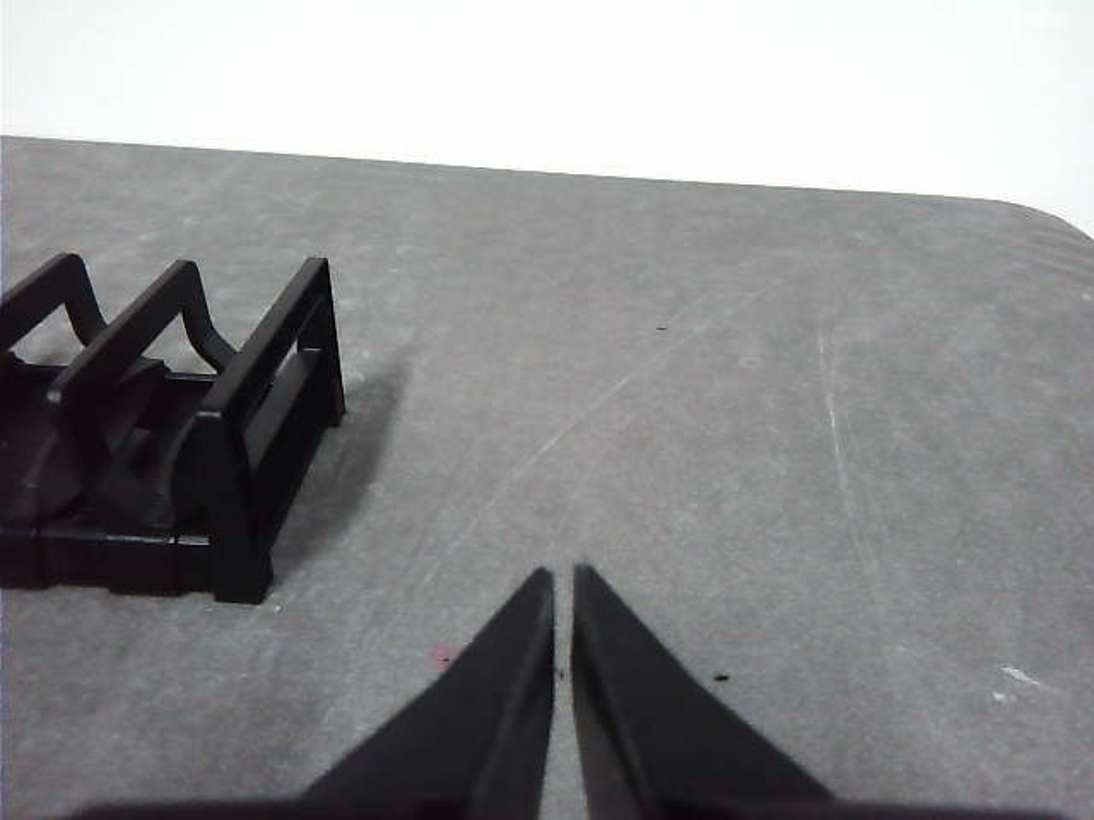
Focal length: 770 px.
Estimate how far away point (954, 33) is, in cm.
63.1
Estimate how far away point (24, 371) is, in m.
0.34
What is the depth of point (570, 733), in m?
0.23
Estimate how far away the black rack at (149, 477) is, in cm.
29.8
